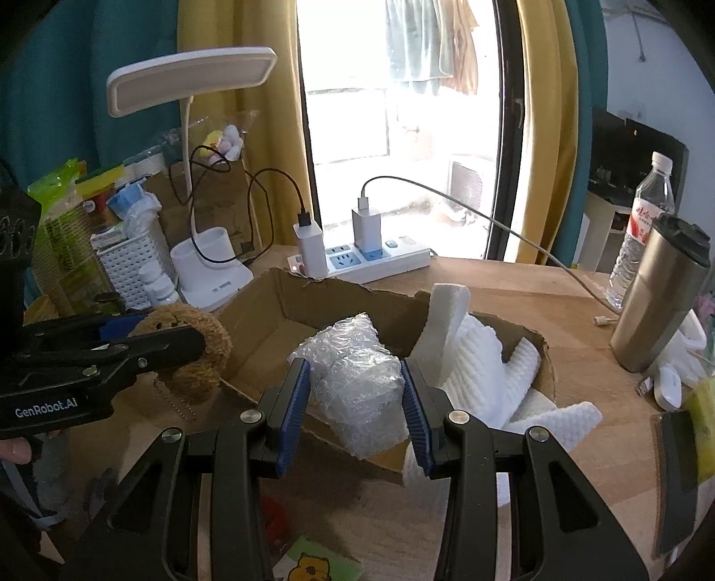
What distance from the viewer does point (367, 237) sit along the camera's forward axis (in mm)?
353

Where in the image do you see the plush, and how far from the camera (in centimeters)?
(214, 348), 14.0 centimeters

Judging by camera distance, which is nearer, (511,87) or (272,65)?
(272,65)

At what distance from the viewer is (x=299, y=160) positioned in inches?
17.69

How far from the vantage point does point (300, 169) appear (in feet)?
1.515

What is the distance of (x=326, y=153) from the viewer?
182.0 cm

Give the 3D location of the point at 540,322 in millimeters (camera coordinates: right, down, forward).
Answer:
(220, 35, 267)

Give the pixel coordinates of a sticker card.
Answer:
(317, 566)

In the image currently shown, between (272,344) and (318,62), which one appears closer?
(272,344)

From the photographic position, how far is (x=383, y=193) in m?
2.036

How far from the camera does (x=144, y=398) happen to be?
220mm

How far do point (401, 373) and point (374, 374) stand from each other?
0.011m

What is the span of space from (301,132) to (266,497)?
1.693 feet

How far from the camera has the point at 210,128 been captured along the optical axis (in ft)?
1.064

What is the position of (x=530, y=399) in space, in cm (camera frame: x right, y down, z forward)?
(11.6, 7.0, 14.2)

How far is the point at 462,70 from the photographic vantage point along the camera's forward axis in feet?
3.393

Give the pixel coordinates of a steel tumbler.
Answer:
(657, 304)

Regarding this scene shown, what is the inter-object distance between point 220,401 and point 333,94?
6.366 feet

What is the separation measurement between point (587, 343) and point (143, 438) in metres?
0.485

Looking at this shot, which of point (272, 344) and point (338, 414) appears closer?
point (338, 414)
